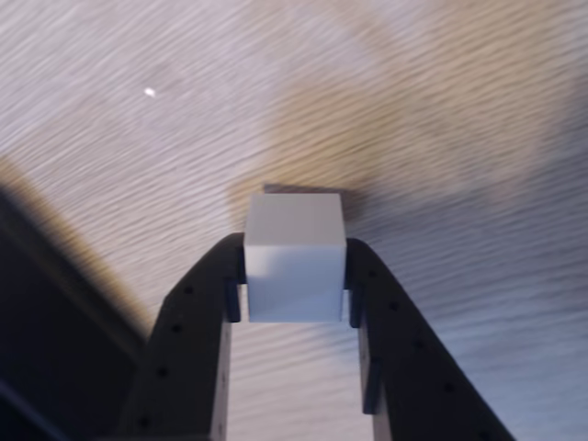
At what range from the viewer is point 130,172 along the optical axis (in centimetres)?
14.1

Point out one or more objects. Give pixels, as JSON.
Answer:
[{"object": "white block", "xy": [295, 256]}]

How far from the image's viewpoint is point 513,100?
112 mm
